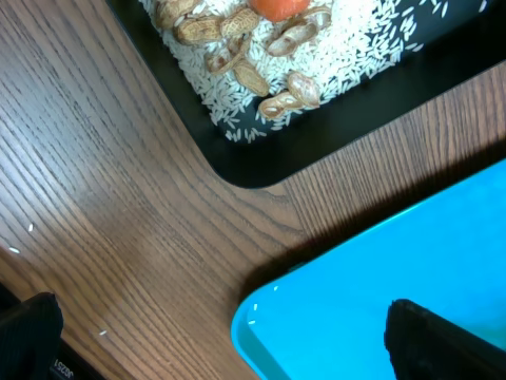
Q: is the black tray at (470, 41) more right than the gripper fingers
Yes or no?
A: Yes.
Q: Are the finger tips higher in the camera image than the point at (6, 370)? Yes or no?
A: Yes.
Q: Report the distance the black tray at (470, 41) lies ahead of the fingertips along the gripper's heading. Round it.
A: 12cm in the pointing direction.
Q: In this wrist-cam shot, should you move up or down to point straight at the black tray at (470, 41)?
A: Head up to aim at the black tray at (470, 41).
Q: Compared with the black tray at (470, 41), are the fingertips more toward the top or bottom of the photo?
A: The fingertips are closer to the bottom edge than the black tray at (470, 41).
